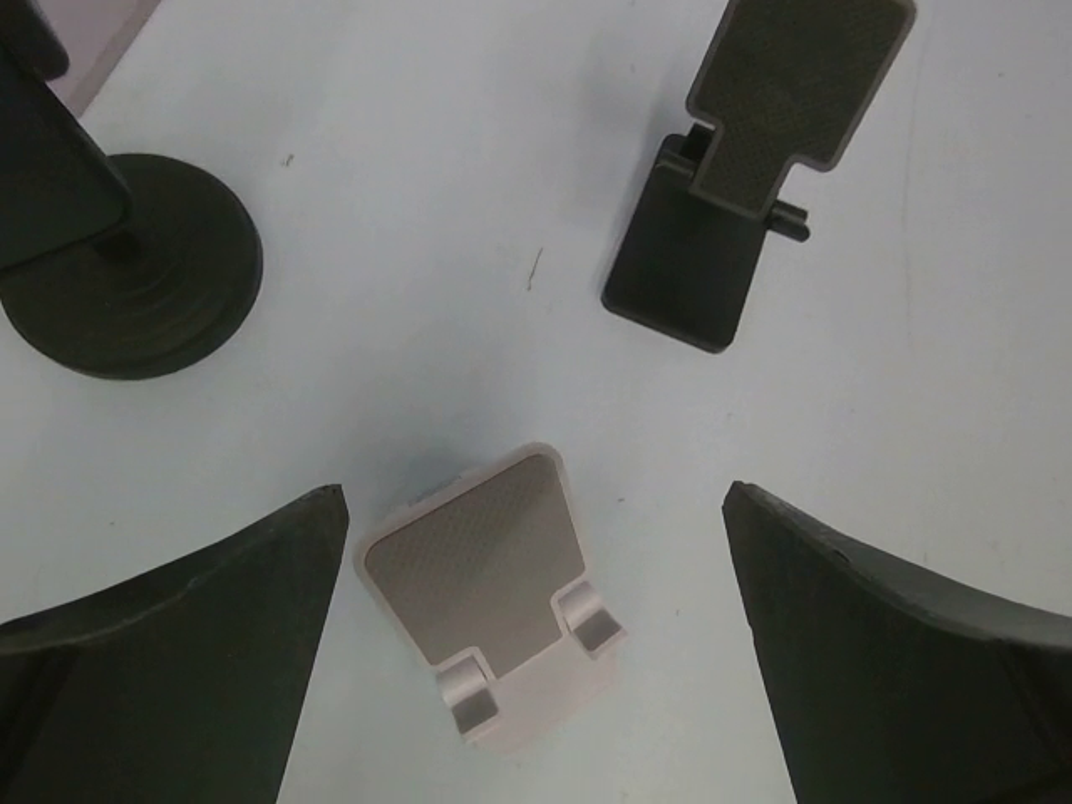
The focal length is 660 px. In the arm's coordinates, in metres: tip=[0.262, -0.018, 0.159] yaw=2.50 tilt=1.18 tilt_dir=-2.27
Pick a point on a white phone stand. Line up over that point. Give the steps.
White phone stand: pixel (494, 595)
Going straight down, the gripper lands at: (518, 510)
Error right in the image ≈ -0.006 m
Error up in the image ≈ -0.024 m
Image right, in the arm's axes = (cos(yaw), sin(yaw)) = (cos(2.50), sin(2.50)) = (-0.801, 0.598)
Image up, in the arm's axes = (-sin(yaw), cos(yaw)) = (-0.598, -0.801)
Move = error right * image right + error up * image up = -0.006 * (-0.801, 0.598) + (-0.024) * (-0.598, -0.801) = (0.019, 0.016) m
Goal = tip + move = (0.262, -0.018) + (0.019, 0.016) = (0.281, -0.002) m
Length of the move = sqrt(0.019^2 + 0.016^2) = 0.025 m
Already lined up (within 0.02 m)? 0.025 >= 0.02, so no
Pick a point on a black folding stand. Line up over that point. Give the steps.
Black folding stand: pixel (754, 168)
Going straight down, the gripper lands at: (518, 510)
Error right in the image ≈ 0.101 m
Error up in the image ≈ 0.147 m
Image right, in the arm's axes = (cos(yaw), sin(yaw)) = (cos(2.50), sin(2.50)) = (-0.801, 0.598)
Image up, in the arm's axes = (-sin(yaw), cos(yaw)) = (-0.598, -0.801)
Move = error right * image right + error up * image up = 0.101 * (-0.801, 0.598) + 0.147 * (-0.598, -0.801) = (-0.169, -0.057) m
Goal = tip + move = (0.262, -0.018) + (-0.169, -0.057) = (0.093, -0.075) m
Length of the move = sqrt((-0.169)^2 + (-0.057)^2) = 0.178 m
Already lined up (within 0.02 m)? 0.178 >= 0.02, so no
